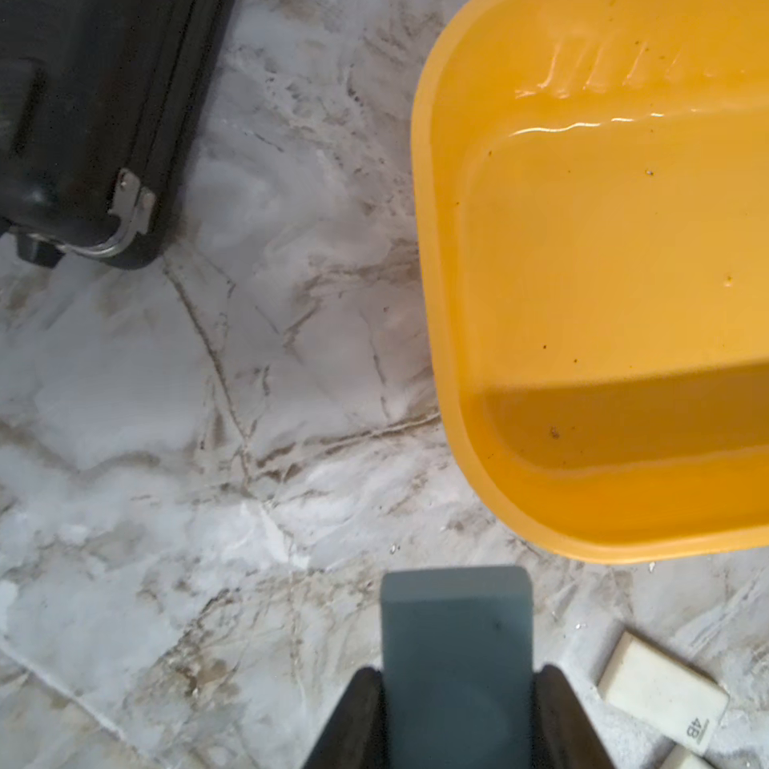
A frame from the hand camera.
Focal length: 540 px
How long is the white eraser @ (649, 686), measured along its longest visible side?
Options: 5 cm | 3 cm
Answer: 5 cm
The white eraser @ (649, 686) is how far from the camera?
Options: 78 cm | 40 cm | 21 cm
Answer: 21 cm
